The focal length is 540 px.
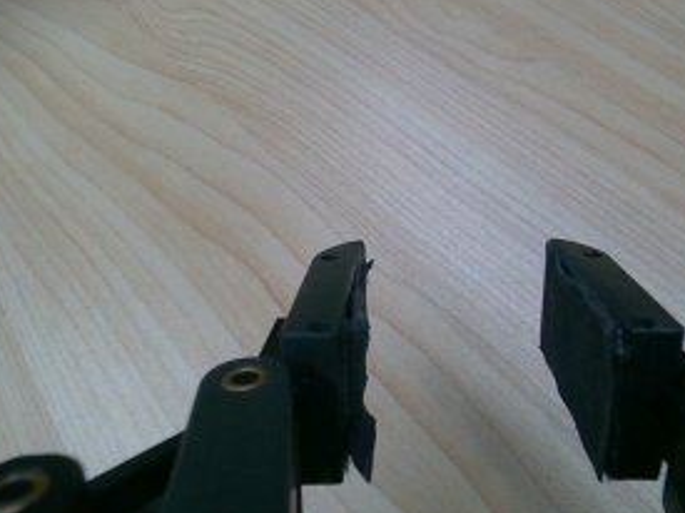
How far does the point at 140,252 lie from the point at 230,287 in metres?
0.036

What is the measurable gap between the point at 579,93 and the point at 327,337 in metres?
0.155

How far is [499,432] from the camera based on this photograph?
136 mm

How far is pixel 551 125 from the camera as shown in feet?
0.583

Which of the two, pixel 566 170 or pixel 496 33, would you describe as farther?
pixel 496 33

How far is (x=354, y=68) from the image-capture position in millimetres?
210

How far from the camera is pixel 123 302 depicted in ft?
0.589

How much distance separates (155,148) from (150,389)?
3.65 inches

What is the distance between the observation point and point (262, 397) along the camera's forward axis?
0.218 ft

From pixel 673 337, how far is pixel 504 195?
0.108 m

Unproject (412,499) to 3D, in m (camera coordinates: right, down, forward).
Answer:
(0.017, 0.060, 0.133)

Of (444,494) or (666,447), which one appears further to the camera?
(444,494)

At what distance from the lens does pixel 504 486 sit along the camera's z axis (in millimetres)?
130

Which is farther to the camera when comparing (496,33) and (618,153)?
(496,33)

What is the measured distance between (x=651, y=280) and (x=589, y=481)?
0.059 metres

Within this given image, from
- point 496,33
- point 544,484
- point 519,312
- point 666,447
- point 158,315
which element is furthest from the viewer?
point 496,33

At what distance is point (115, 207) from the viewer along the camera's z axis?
7.86 inches

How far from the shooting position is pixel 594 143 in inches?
6.72

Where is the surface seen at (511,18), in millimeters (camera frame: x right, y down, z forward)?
(67, -95, 206)

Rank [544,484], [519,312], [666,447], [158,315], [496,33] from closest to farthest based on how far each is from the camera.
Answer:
[666,447]
[544,484]
[519,312]
[158,315]
[496,33]

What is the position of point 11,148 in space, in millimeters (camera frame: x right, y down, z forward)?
(-128, -42, 227)

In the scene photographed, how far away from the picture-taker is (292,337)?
0.072m

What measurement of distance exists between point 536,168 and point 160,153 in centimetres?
13.6
